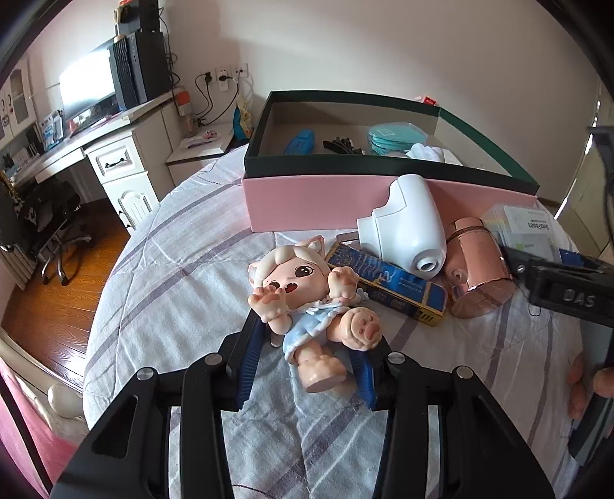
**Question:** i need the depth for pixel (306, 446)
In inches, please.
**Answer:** 3.1 inches.

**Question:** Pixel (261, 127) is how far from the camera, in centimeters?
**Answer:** 19.3 centimeters.

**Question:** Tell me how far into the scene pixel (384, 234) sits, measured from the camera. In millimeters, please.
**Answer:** 128 millimeters.

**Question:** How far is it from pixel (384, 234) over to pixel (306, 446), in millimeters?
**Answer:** 117 millimeters.

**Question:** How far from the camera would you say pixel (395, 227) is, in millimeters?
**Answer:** 124 millimeters.

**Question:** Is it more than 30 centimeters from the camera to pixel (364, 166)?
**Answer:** No.

